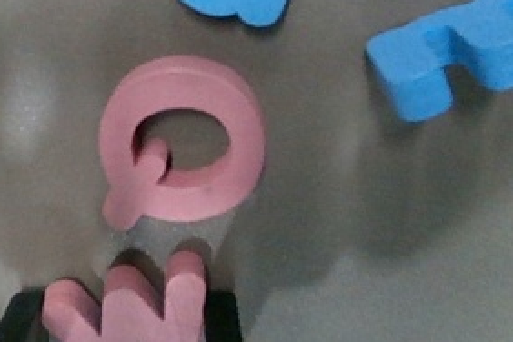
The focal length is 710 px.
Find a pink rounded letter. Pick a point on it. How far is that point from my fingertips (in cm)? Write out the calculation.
Where the fingertips would meet: at (123, 326), depth ≈ 16.4 cm
Pink rounded letter: at (151, 190), depth ≈ 13.7 cm
Forward = object depth - fingertip depth = 13.7 - 16.4 = -2.7 cm
Right of the fingertips ≈ 0.7 cm
Down from the fingertips ≈ -3.6 cm
Total distance = sqrt(forward^2 + right^2 + down^2) = sqrt((-2.7)^2 + 0.7^2 + (-3.6)^2) = 4.6 cm
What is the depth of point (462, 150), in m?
0.14
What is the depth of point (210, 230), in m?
0.15
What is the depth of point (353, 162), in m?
0.14
